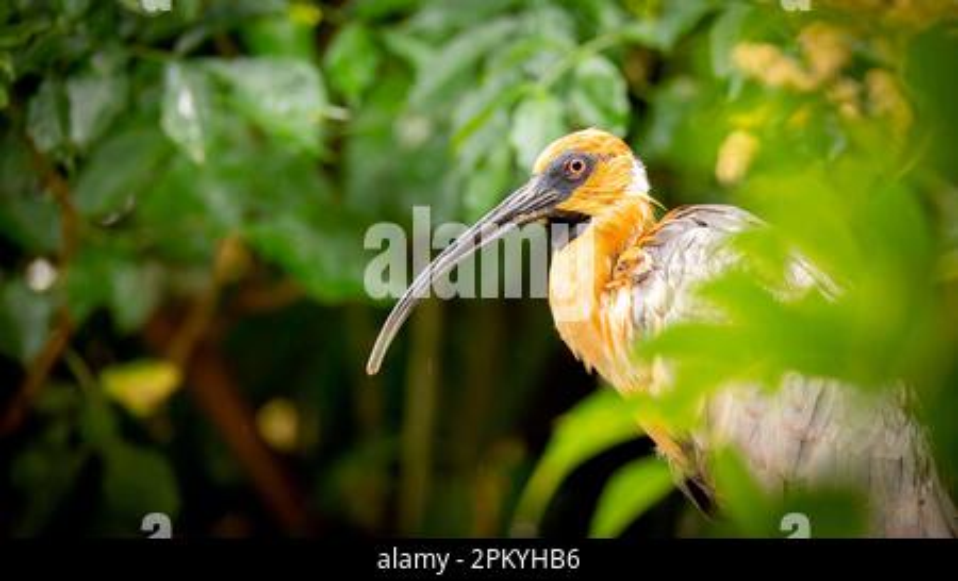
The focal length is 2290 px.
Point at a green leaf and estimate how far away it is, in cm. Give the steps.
Pixel: (573, 450)
Opposite edges: (514, 530), (618, 394)
Size in pixels = √((618 − 514)² + (530 − 394)²) = 171 px
True size ≈ 9.0 cm
Depth = focal length × true size / size in pixels = 2290 × 9.0 / 171 = 120.5 cm
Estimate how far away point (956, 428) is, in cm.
111.8
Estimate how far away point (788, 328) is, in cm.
111.1
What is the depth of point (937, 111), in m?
1.088
